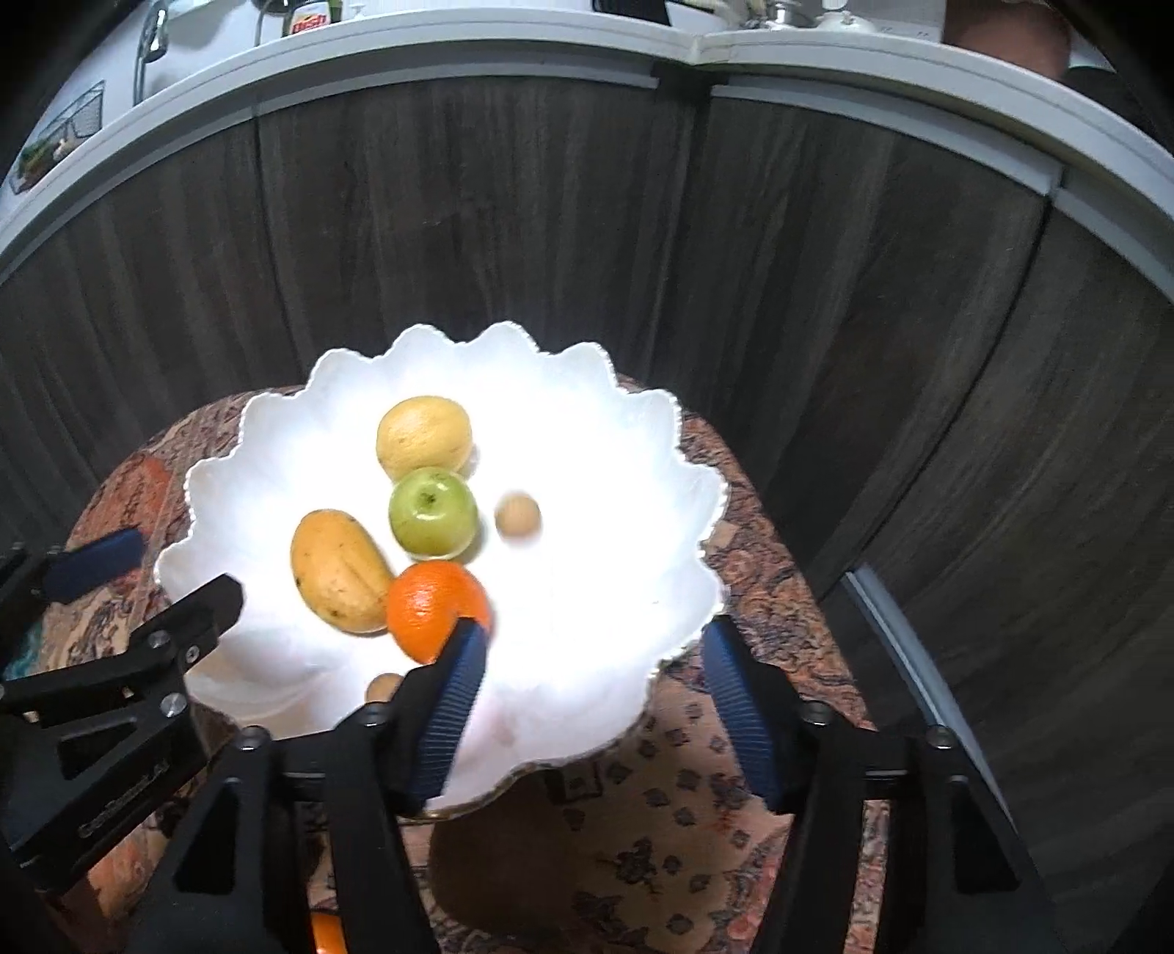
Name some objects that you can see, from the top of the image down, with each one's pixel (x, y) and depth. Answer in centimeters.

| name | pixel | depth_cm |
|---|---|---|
| green apple | [433, 512] | 20.7 |
| small brown ball | [517, 515] | 24.0 |
| white scalloped bowl | [594, 574] | 23.4 |
| orange fruit | [425, 602] | 17.5 |

